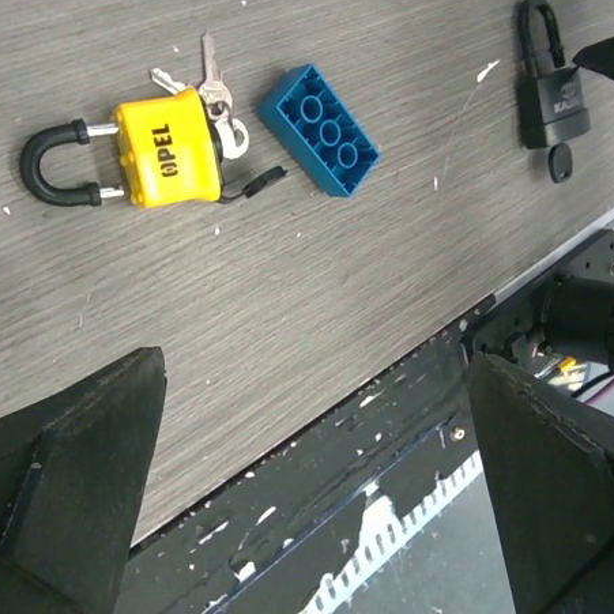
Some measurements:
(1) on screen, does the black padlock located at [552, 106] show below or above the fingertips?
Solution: In the 2D image, the black padlock located at [552, 106] is above the fingertips.
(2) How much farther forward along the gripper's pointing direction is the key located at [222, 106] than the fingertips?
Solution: Around 16.2 cm forward.
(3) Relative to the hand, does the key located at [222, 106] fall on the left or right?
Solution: For the key located at [222, 106], it's left.
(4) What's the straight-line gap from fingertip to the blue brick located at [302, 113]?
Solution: The blue brick located at [302, 113] is 17.7 cm away.
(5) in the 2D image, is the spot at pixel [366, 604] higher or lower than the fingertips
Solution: In the 2D image, the spot at pixel [366, 604] appears lower than the fingertips.
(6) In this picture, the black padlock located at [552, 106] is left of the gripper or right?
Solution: That's right.
